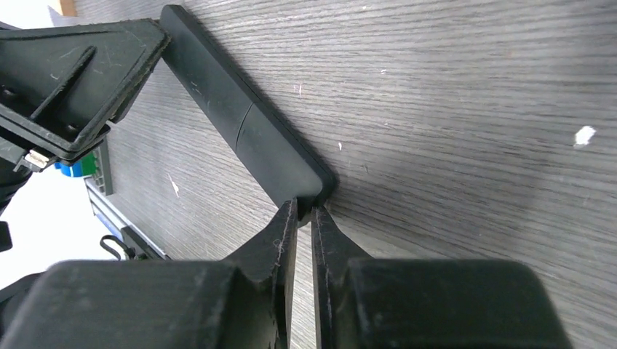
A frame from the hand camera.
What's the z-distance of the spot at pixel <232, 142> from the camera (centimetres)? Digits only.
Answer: 17.5
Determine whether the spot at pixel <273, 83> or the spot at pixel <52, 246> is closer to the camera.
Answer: spot at pixel <273, 83>
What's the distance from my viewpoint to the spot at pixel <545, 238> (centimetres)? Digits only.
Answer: 9.2
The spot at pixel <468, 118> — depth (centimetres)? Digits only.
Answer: 9.8
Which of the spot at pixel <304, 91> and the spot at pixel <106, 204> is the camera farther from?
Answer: spot at pixel <106, 204>
